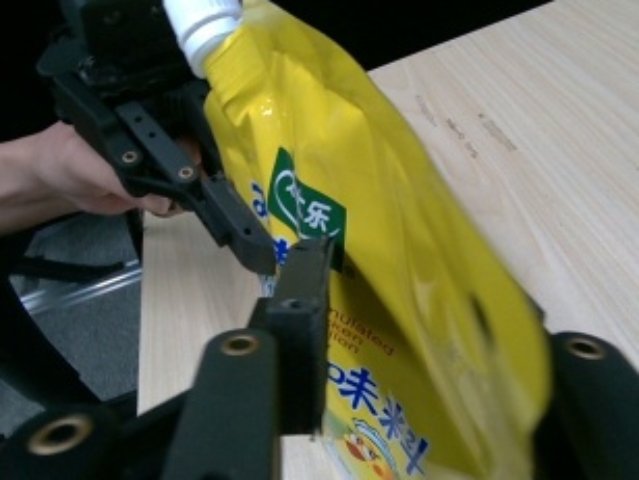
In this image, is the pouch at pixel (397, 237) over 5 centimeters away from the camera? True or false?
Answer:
True
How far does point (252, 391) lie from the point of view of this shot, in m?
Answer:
0.063 meters
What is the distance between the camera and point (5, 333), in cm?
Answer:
44.8 centimeters
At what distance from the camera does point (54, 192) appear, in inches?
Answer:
11.7 inches
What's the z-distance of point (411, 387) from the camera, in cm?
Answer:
10.0 centimeters
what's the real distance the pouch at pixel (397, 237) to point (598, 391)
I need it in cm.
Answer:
4.5 centimeters
